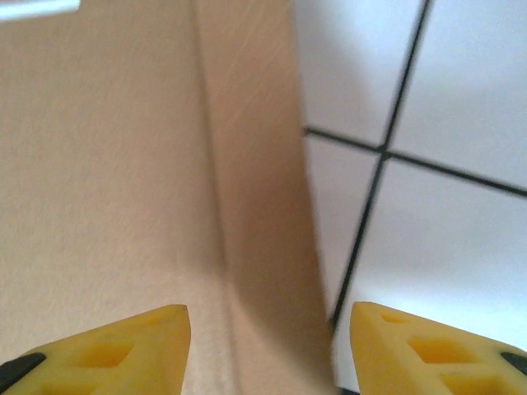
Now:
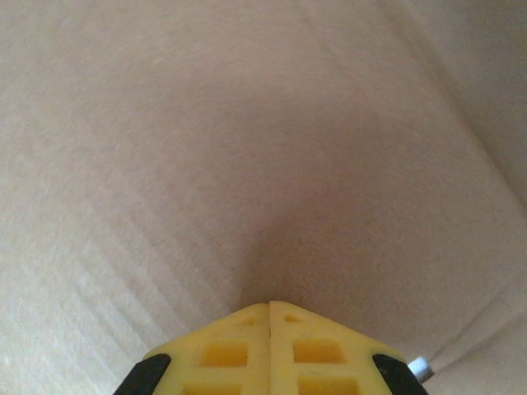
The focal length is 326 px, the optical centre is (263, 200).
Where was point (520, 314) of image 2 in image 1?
out of view
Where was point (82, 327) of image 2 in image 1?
out of view
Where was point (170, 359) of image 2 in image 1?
on the gripper
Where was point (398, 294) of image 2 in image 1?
out of view
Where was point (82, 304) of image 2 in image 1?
out of view
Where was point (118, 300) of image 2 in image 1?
out of view
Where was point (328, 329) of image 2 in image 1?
on the gripper
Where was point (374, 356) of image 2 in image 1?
on the gripper
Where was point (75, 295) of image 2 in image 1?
out of view
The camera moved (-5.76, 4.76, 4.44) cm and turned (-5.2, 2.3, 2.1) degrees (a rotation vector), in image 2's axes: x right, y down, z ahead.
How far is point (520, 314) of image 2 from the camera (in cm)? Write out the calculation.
Same point in image 1: out of view, so can't triangulate
Estimated depth ≈ 9.8 cm
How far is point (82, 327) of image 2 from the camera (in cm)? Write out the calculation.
Same point in image 1: out of view, so can't triangulate
Estimated depth ≈ 9.6 cm
